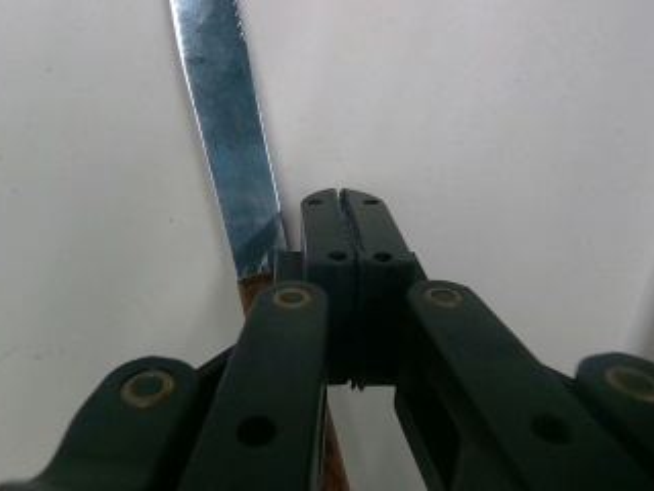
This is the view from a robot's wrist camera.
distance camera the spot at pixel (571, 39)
Depth: 4.9 inches.

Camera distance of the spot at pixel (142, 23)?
Maybe 4.0 inches.

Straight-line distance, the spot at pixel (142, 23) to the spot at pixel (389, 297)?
Approximately 3.3 inches.

